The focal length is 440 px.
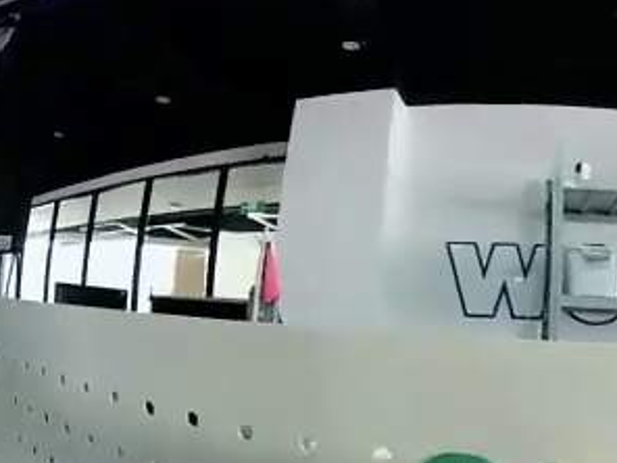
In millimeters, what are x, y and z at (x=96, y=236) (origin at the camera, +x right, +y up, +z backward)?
(-2627, 42, -4992)

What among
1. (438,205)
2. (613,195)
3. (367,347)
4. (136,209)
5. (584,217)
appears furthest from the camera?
(136,209)

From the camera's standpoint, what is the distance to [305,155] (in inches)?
115.60

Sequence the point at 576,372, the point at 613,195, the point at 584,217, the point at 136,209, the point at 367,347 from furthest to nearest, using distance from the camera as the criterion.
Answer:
the point at 136,209
the point at 584,217
the point at 613,195
the point at 367,347
the point at 576,372

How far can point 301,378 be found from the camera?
13.6 centimetres

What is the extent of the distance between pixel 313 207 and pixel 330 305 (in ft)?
2.06

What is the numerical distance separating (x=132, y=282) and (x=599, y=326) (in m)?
4.16

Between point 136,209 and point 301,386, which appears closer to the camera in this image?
point 301,386

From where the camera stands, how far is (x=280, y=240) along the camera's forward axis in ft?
9.38

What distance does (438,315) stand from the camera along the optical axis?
2.51 metres

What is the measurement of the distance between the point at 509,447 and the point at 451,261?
101.39 inches

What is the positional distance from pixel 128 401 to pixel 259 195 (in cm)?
379.3

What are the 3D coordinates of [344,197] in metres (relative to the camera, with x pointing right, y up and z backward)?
(0.219, 0.210, -2.714)

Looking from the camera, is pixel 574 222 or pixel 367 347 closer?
pixel 367 347

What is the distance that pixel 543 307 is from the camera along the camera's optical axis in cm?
223.2

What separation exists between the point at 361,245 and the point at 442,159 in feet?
2.55

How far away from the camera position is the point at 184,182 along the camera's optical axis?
438.7 centimetres

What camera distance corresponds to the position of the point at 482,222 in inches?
98.89

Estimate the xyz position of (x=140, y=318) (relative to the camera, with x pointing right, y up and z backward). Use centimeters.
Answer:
(-7.2, -3.2, -17.4)

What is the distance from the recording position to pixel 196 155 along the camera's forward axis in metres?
4.30

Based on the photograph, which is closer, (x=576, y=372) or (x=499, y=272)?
(x=576, y=372)

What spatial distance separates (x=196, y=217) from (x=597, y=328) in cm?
354.1

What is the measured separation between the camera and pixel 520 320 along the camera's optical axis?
7.503 ft
